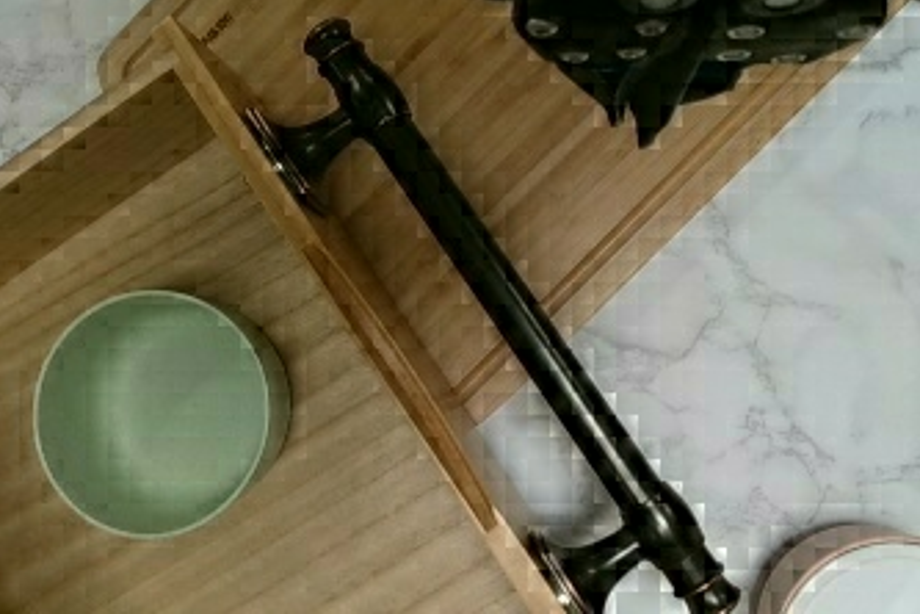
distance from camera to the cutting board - 458 mm
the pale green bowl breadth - 115 mm
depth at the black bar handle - 377 mm
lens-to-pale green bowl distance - 439 mm
